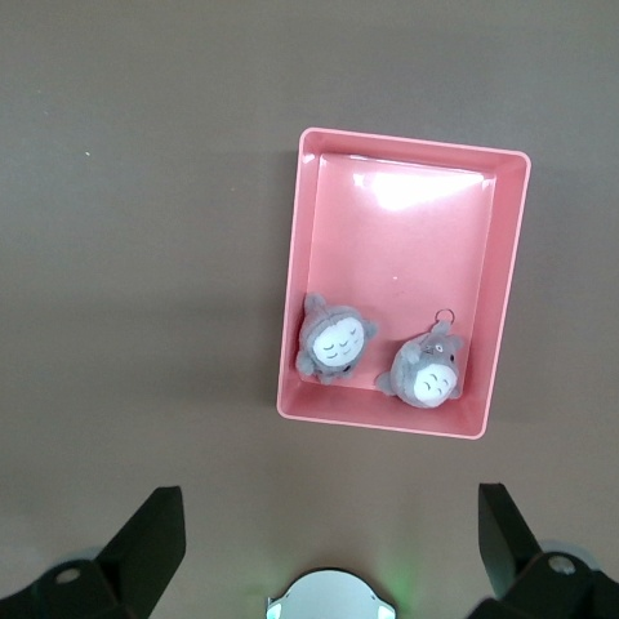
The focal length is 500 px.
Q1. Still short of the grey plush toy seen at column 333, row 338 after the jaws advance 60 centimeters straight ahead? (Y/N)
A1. N

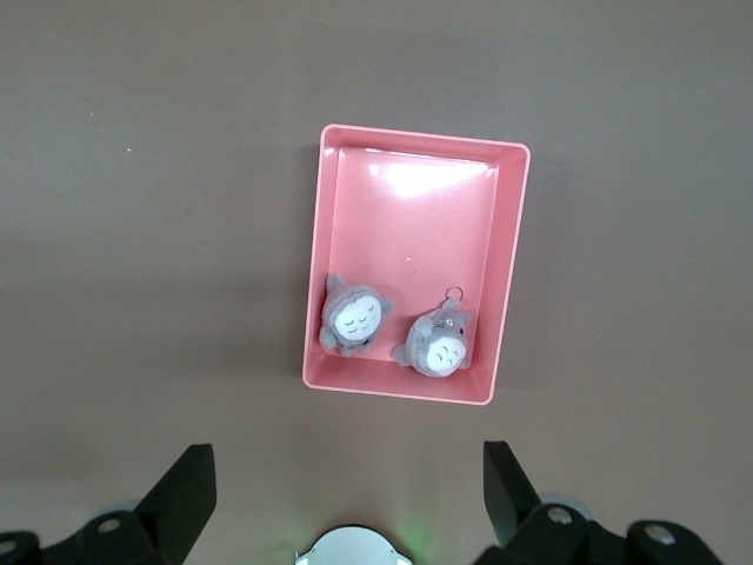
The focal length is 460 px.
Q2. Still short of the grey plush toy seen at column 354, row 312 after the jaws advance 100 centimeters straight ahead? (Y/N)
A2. N

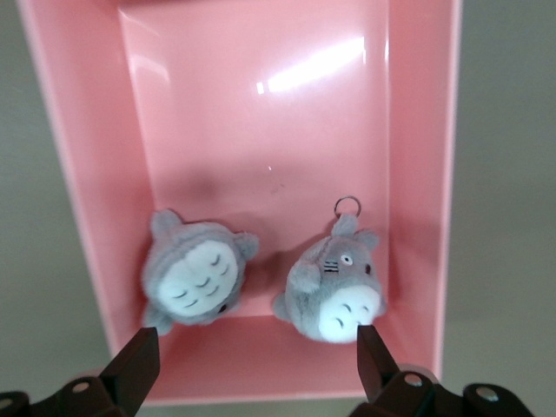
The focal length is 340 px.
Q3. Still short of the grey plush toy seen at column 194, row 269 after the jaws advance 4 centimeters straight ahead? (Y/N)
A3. Y

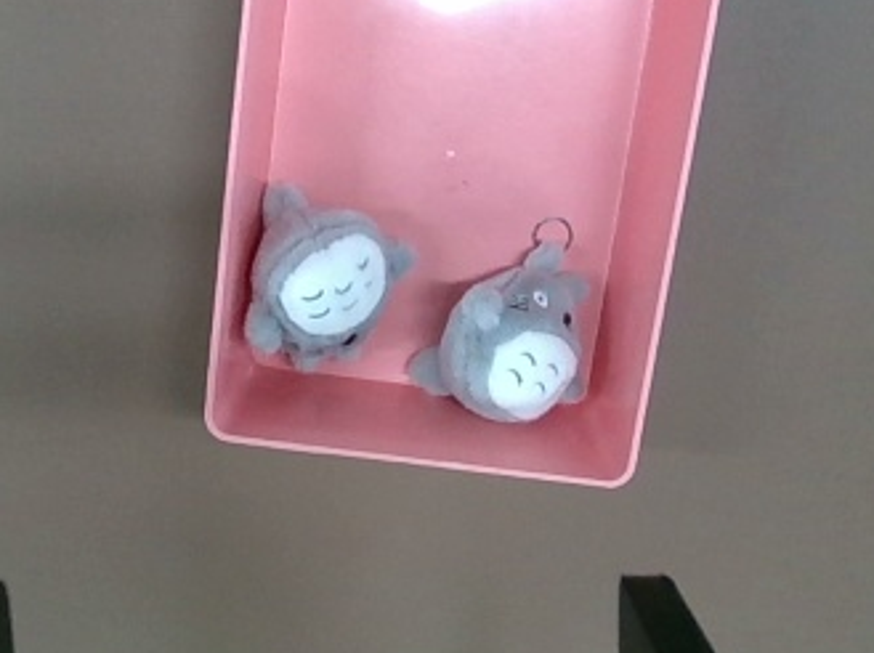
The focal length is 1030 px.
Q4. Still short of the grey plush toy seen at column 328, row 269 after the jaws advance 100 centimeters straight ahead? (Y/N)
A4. N

